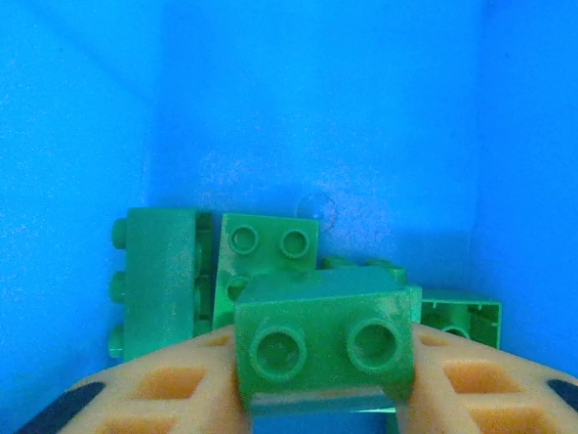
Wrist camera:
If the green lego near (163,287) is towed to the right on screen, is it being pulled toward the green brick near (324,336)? Yes
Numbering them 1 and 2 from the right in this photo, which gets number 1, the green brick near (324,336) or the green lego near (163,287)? The green brick
